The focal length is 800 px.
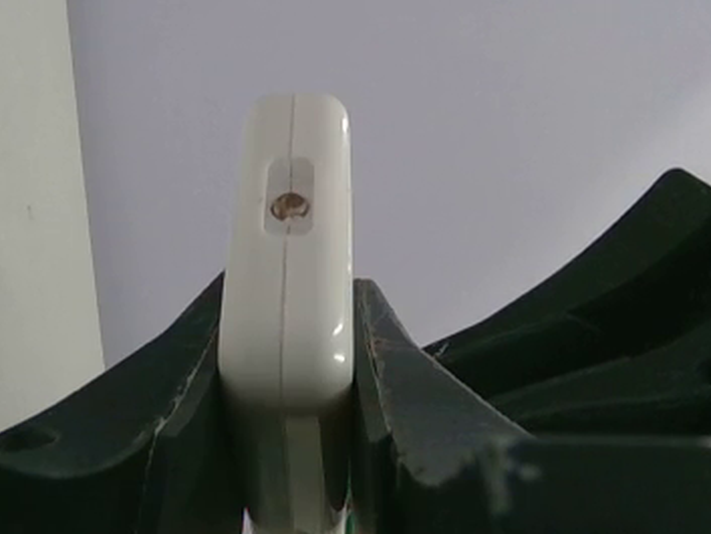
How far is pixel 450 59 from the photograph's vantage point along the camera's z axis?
2.978 feet

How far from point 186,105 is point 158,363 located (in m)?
0.832

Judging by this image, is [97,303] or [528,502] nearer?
[528,502]

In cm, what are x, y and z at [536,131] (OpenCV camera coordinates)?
(20.6, -15.5, 90.2)

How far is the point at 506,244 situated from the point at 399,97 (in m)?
0.205

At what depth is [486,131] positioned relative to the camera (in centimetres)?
89.9

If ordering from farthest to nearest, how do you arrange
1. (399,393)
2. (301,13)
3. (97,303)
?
(301,13) → (97,303) → (399,393)

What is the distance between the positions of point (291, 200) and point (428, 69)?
0.834m

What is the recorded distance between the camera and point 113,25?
89.7cm

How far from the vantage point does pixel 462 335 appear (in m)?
0.202

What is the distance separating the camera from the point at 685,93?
36.09 inches

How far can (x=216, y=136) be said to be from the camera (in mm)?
885

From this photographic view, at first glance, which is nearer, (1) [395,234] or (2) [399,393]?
(2) [399,393]

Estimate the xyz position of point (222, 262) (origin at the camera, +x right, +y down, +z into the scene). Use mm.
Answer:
(-146, -5, 868)

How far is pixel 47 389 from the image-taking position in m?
0.633

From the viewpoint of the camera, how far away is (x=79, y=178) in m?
0.819

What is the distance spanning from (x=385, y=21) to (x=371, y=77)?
0.072 metres

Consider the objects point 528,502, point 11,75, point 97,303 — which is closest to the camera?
point 528,502

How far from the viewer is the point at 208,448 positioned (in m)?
0.072

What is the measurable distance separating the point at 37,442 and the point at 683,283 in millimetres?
185

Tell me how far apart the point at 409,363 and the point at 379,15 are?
868 mm

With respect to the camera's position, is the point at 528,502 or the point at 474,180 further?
the point at 474,180

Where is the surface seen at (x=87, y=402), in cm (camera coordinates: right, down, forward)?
(-2.8, 1.4, 8.3)
